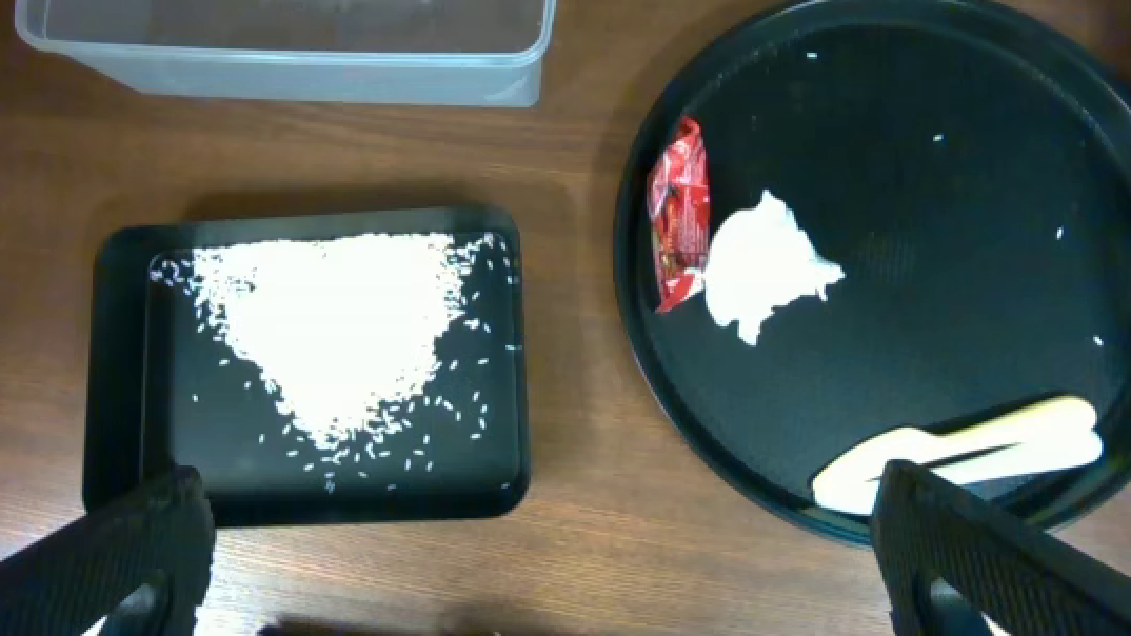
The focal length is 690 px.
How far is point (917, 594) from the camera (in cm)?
8.5
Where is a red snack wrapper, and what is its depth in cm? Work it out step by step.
Position in the image: (679, 180)
Opposite edges: (678, 135), (678, 304)
Span in pixels = 304 - 135 = 169 px
Real span ≈ 10.3 cm
Distance = focal length × real span / span in pixels = 690 × 10.3 / 169 = 42.1 cm
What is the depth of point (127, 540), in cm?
7.7
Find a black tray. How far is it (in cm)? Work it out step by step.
Position in the image: (173, 411)
Opposite edges: (89, 377), (522, 360)
Span in pixels = √((522 - 89)² + (377 - 360)²) = 433 px
Real span ≈ 26.7 cm
Distance = focal length × real span / span in pixels = 690 × 26.7 / 433 = 42.5 cm
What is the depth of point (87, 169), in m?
0.478
